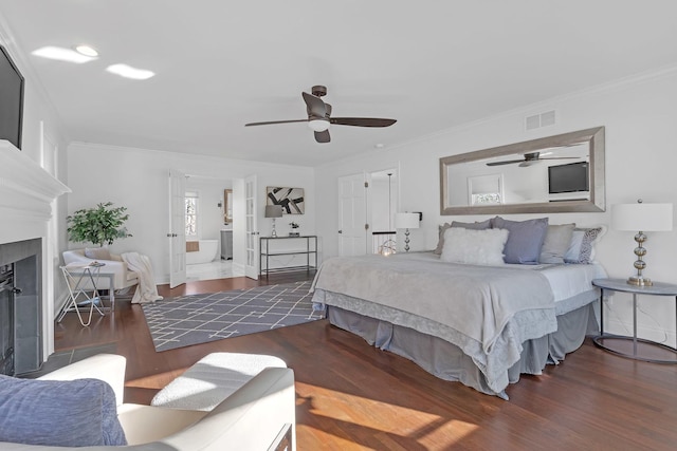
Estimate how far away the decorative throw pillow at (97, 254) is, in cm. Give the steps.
Endpoints: (84, 253), (110, 253)
Physical size ≈ 35.5 cm
Apparent size = 110 - 84 = 26 px
Focal length ≈ 350 px
Distance from the camera = focal length * physical size / apparent size = 350 * 35.5 / 26 = 477.9 cm
